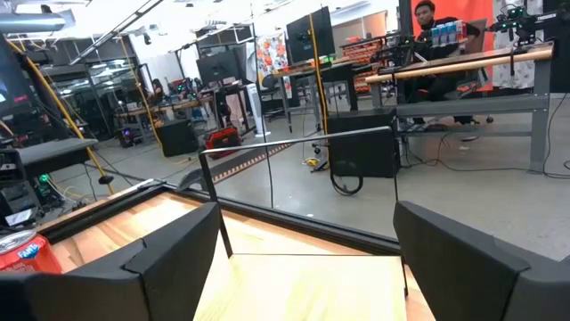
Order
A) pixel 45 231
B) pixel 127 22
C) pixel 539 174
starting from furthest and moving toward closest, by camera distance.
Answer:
pixel 127 22, pixel 539 174, pixel 45 231

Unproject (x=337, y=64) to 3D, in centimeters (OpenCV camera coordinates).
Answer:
(50.8, -92.0, 270.8)

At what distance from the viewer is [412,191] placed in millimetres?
2225

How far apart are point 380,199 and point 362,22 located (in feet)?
10.67

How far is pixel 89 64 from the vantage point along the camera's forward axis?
15.152ft

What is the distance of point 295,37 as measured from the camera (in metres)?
2.83

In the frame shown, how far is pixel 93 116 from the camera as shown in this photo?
4823mm

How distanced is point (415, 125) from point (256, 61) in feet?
7.69

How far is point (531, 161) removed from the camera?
215.4cm

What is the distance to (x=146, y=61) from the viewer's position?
4785 mm

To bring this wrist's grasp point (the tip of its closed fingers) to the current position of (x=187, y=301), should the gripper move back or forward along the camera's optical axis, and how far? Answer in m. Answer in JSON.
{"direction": "back", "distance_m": 0.028}

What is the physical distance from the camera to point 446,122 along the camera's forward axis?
2813 mm

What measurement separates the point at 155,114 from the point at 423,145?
398.2 centimetres

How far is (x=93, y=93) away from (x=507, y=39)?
5.43m

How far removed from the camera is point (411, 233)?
9.5 centimetres

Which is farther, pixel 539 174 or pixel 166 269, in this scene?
pixel 539 174

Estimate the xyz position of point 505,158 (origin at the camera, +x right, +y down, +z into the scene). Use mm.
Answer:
(1884, -36, 2417)

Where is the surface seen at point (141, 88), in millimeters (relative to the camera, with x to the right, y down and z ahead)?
(-2347, -1220, 4746)

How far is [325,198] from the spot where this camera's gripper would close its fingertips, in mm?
2308

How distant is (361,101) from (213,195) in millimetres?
3056

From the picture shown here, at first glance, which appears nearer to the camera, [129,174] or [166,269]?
[166,269]

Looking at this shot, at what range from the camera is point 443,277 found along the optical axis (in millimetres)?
79

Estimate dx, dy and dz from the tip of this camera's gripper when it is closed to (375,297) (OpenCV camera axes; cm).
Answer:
(7.0, 9.9, 14.2)

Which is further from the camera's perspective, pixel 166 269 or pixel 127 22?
pixel 127 22

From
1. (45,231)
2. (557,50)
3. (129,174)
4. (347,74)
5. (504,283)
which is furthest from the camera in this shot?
(129,174)

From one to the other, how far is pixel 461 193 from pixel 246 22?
4068 mm

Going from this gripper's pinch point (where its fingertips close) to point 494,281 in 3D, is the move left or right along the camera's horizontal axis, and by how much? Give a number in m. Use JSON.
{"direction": "right", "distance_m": 0.036}
